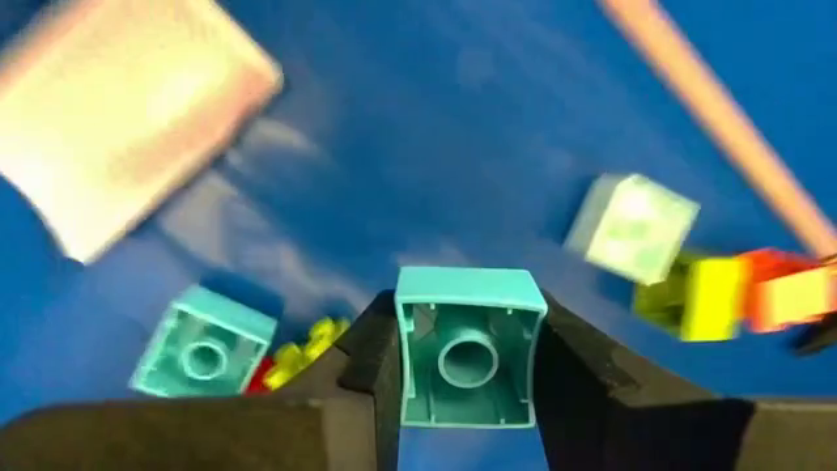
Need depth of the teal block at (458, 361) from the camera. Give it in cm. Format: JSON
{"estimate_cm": 9.5}
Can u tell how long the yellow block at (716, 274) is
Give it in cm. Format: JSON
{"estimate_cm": 3.1}
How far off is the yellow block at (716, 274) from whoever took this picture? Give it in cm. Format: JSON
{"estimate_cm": 15.1}
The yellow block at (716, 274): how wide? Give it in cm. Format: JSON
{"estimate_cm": 2.0}
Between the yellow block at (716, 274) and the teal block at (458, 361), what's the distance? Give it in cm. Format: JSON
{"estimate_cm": 11.4}
